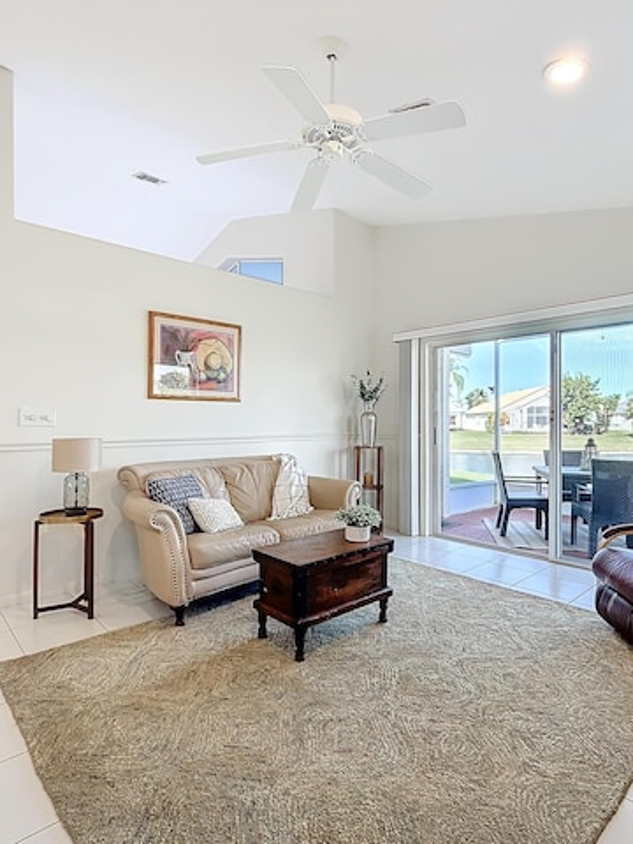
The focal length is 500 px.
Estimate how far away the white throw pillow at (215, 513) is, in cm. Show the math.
Edge pixels: (188, 500), (243, 525)
Physical size ≈ 42.8 cm
Size in pixels = √((243 − 188)² + (525 − 500)²) = 60 px
Distance = focal length × physical size / size in pixels = 500 × 42.8 / 60 = 356.7 cm
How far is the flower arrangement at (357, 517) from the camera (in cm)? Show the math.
Edge pixels: (338, 513), (381, 517)
Physical size ≈ 26.1 cm
Size in pixels = √((381 − 338)² + (517 − 513)²) = 43 px
Distance = focal length × physical size / size in pixels = 500 × 26.1 / 43 = 303.5 cm
